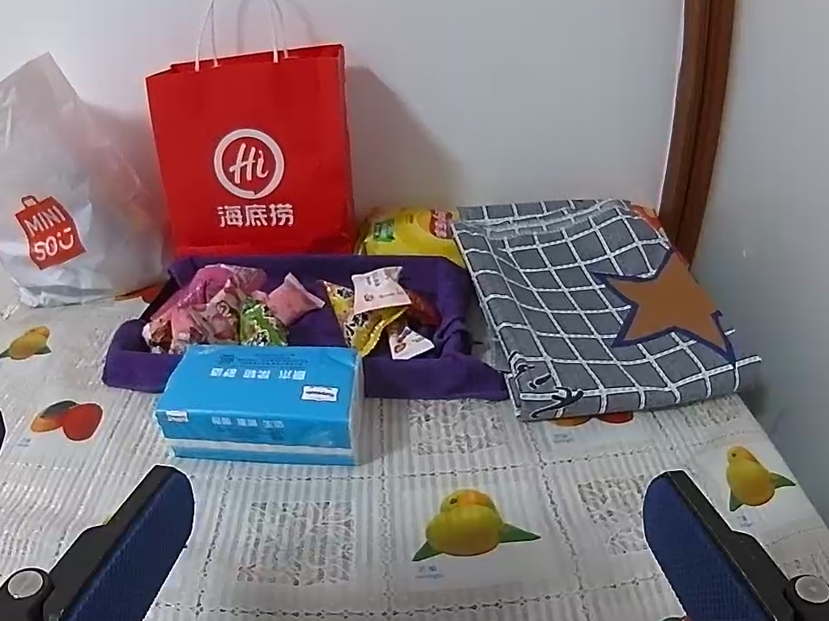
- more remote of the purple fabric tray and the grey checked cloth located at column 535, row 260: The grey checked cloth
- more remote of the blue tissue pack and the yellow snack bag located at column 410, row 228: The yellow snack bag
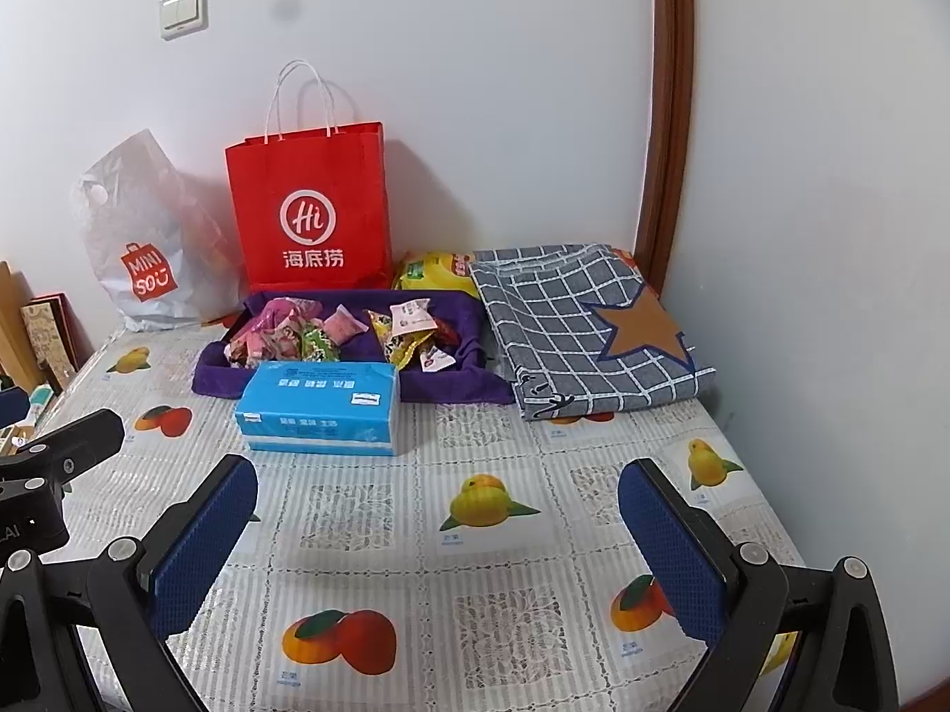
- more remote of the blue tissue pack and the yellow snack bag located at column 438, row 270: The yellow snack bag
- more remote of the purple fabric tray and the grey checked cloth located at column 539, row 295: The grey checked cloth
